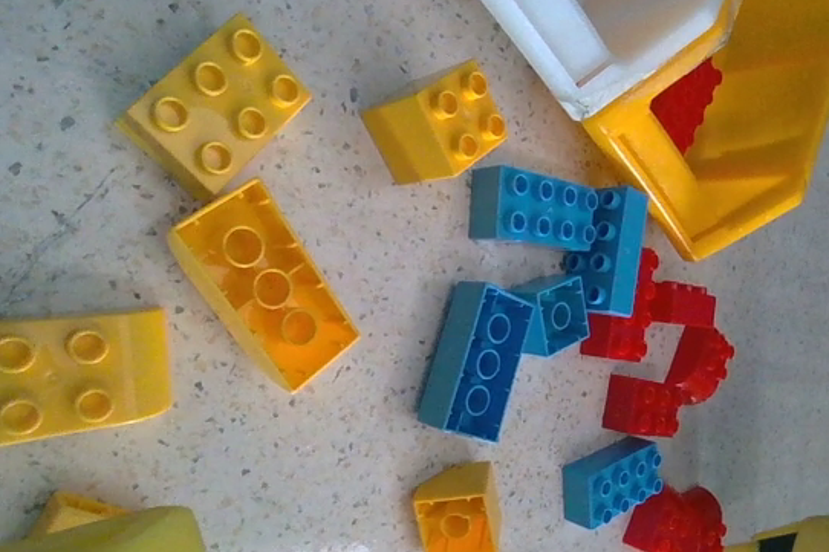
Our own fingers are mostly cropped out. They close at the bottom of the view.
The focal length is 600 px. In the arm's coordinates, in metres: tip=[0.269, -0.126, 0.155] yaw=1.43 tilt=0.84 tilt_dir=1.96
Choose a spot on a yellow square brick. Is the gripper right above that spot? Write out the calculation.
Yellow square brick: pixel (458, 505)
Spot straight below the gripper: (200, 400)
Offset right in the image ≈ 0.096 m
Offset up in the image ≈ -0.057 m
Image right, in the arm's axes = (cos(yaw), sin(yaw)) = (cos(1.43), sin(1.43)) = (0.140, 0.990)
Image up, in the arm's axes = (-sin(yaw), cos(yaw)) = (-0.990, 0.140)
Move = offset right × image right + offset up × image up = 0.096 × (0.140, 0.990) + (-0.057) × (-0.990, 0.140) = (0.070, 0.087) m
Goal = tip + move = (0.269, -0.126) + (0.070, 0.087) = (0.339, -0.039) m
Distance to move = √(0.070² + 0.087²) = 0.112 m
Lined up (within 0.02 m)? 0.112 ≥ 0.02, so no
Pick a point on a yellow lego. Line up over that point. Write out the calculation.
Yellow lego: pixel (213, 112)
Spot straight below the gripper: (200, 400)
Offset right in the image ≈ 0.000 m
Offset up in the image ≈ 0.090 m
Image right, in the arm's axes = (cos(yaw), sin(yaw)) = (cos(1.43), sin(1.43)) = (0.140, 0.990)
Image up, in the arm's axes = (-sin(yaw), cos(yaw)) = (-0.990, 0.140)
Move = offset right × image right + offset up × image up = 0.000 × (0.140, 0.990) + 0.090 × (-0.990, 0.140) = (-0.089, 0.013) m
Goal = tip + move = (0.269, -0.126) + (-0.089, 0.013) = (0.180, -0.113) m
Distance to move = √((-0.089)² + 0.013²) = 0.090 m
Lined up before moving (within 0.02 m)? 0.090 ≥ 0.02, so no
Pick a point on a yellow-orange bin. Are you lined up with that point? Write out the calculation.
Yellow-orange bin: pixel (747, 172)
Spot straight below the gripper: (200, 400)
Offset right in the image ≈ 0.283 m
Offset up in the image ≈ 0.100 m
Image right, in the arm's axes = (cos(yaw), sin(yaw)) = (cos(1.43), sin(1.43)) = (0.140, 0.990)
Image up, in the arm's axes = (-sin(yaw), cos(yaw)) = (-0.990, 0.140)
Move = offset right × image right + offset up × image up = 0.283 × (0.140, 0.990) + 0.100 × (-0.990, 0.140) = (-0.059, 0.294) m
Goal = tip + move = (0.269, -0.126) + (-0.059, 0.294) = (0.210, 0.168) m
Distance to move = √((-0.059)² + 0.294²) = 0.300 m
Lined up (within 0.02 m)? 0.300 ≥ 0.02, so no
